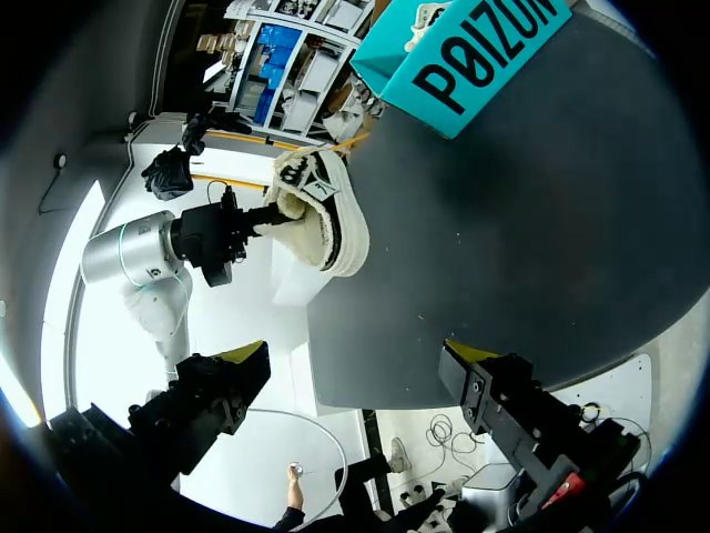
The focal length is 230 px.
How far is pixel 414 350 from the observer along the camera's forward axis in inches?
14.89

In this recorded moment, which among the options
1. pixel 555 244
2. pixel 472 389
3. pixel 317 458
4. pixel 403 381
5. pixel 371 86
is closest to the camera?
pixel 472 389

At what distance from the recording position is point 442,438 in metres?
1.03

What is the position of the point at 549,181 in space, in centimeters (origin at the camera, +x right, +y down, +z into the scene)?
(23.2, -9.8, 19.6)

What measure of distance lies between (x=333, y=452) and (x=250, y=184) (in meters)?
2.09

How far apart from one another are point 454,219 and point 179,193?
162.1 cm

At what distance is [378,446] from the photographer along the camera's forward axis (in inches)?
58.17

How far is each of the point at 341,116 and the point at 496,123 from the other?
7.907ft

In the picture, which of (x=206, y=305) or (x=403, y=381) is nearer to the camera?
(x=403, y=381)

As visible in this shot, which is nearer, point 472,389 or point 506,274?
point 472,389

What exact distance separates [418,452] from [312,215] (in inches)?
64.13

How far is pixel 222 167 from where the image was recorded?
194.8 centimetres

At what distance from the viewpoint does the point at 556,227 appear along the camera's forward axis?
0.19 metres

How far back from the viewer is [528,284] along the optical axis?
8.68 inches

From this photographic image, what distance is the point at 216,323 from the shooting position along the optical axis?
1446mm

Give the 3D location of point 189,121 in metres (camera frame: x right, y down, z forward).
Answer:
(-1.540, -1.311, 1.449)

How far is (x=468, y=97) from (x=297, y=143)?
241.0cm

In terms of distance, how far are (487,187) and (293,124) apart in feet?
7.71

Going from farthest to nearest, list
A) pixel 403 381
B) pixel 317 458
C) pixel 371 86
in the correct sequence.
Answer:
pixel 317 458
pixel 403 381
pixel 371 86

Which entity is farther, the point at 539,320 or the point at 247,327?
the point at 247,327

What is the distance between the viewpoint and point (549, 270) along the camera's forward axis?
19.7cm

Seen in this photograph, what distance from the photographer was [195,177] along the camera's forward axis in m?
1.30

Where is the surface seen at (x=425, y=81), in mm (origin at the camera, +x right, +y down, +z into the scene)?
(96, -252, 242)
